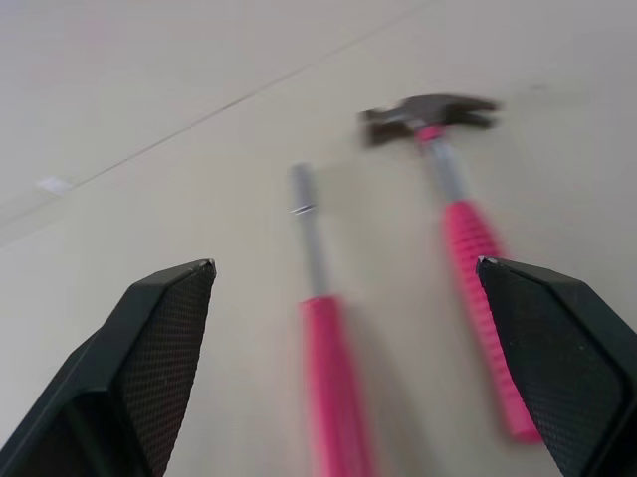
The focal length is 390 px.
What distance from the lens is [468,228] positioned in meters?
0.174

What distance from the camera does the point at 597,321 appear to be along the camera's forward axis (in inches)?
2.54

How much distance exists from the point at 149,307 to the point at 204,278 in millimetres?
29

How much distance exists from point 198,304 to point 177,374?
0.061 ft

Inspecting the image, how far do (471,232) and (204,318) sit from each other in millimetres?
125

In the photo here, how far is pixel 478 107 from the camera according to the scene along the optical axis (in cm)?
21.9

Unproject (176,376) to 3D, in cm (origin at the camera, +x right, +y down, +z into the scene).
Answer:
(-2.7, 2.7, 7.6)

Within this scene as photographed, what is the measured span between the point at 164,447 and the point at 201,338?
27 millimetres

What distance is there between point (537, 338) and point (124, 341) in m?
0.075

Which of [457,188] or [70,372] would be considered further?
[457,188]

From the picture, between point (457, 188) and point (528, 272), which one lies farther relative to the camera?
point (457, 188)

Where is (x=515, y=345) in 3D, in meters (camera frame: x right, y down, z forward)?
(0.043, 0.023, 0.084)

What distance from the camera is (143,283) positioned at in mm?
76

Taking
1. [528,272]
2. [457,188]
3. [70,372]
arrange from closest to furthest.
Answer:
[70,372]
[528,272]
[457,188]

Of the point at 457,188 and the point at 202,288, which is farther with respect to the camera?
the point at 457,188

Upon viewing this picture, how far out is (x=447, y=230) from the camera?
18.1 centimetres

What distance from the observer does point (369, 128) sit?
23.1 cm

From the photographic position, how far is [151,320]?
6.6cm

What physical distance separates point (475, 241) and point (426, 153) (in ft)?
0.239

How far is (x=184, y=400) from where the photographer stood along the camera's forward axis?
8.0cm

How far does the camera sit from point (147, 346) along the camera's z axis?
6.4 cm

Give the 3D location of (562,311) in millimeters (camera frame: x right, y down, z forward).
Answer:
(43, 13, 68)

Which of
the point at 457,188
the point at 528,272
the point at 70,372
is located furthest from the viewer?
the point at 457,188
